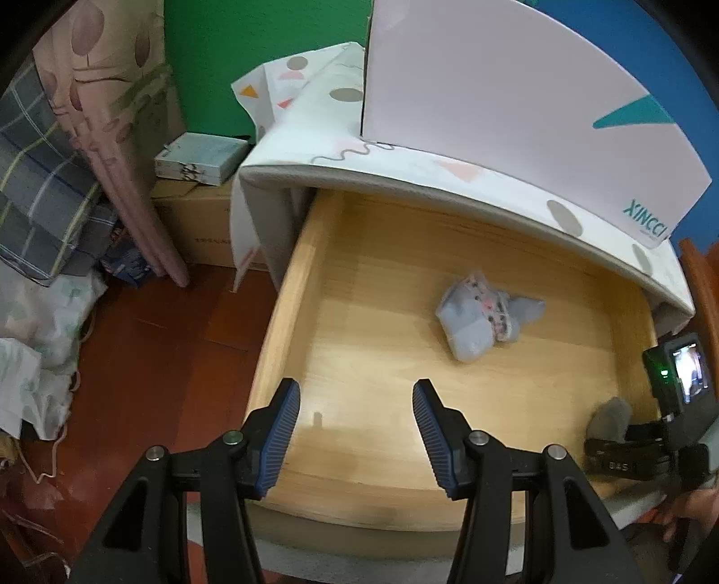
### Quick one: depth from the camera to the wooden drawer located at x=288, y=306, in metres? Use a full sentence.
The distance between the lens and the wooden drawer located at x=288, y=306 is 0.170 metres.

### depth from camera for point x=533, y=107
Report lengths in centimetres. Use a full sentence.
Seen from the camera, point x=533, y=107 lies at a depth of 9.8 centimetres.

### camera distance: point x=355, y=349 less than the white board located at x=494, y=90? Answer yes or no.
No

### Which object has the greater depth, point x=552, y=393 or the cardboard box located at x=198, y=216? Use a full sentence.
Comparing point x=552, y=393 with the cardboard box located at x=198, y=216, the object at greater depth is the cardboard box located at x=198, y=216.

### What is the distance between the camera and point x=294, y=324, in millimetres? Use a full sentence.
From the viewpoint of this photo, point x=294, y=324 is 168 millimetres away.

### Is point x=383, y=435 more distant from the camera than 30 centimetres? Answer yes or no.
No

